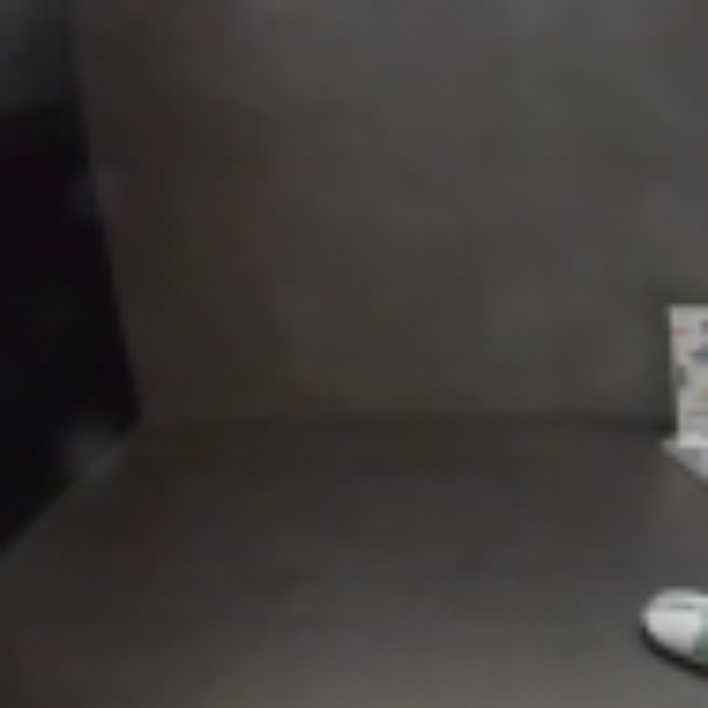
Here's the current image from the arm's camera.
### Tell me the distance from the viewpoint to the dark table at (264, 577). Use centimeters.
approx. 49.4 cm

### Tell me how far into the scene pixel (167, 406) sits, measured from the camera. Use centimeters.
approx. 88.2 cm

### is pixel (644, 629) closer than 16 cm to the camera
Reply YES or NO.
NO

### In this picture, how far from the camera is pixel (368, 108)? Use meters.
approx. 0.749 m

